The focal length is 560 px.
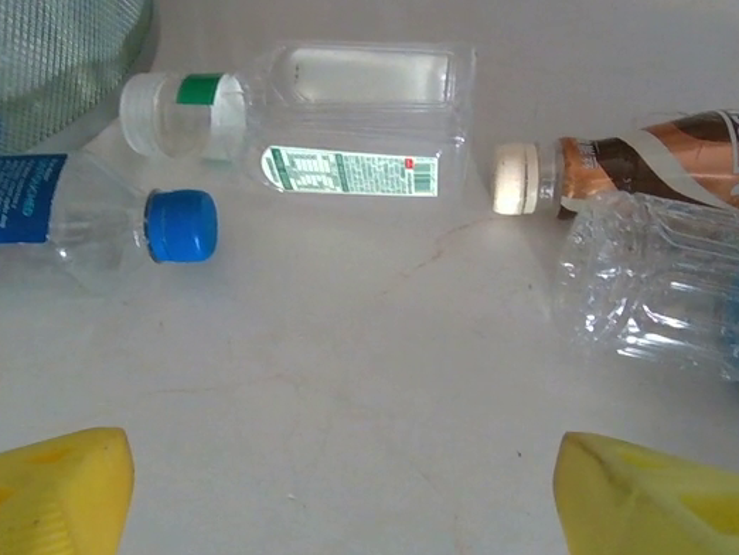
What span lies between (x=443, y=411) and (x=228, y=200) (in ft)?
0.47

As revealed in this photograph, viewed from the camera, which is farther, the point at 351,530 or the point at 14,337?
the point at 14,337

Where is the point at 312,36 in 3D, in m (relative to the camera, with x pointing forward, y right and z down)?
(0.323, -0.034, -0.143)

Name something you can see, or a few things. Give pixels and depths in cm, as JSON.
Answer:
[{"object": "brown bottle", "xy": [681, 162], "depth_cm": 22.8}, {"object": "white-capped bottle", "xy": [341, 119], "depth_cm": 22.7}, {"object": "blue-capped bottle", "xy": [31, 211], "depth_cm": 20.1}]

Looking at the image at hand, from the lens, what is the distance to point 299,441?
0.22 meters

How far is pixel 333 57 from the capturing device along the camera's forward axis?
238mm

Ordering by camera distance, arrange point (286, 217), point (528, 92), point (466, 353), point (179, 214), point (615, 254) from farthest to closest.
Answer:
1. point (528, 92)
2. point (286, 217)
3. point (466, 353)
4. point (179, 214)
5. point (615, 254)

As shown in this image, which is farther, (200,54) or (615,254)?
(200,54)

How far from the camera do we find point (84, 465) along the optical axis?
77 millimetres

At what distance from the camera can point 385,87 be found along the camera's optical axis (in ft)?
0.77

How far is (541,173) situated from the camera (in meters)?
0.24

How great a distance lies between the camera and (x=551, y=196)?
9.72 inches

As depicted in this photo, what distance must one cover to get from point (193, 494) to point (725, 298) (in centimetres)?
20.4

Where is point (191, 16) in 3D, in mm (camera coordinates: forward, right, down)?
(329, -109, -160)

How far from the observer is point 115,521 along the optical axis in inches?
3.46

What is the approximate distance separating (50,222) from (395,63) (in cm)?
15.5

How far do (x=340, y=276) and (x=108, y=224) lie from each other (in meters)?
0.10

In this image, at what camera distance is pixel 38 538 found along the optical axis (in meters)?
0.07
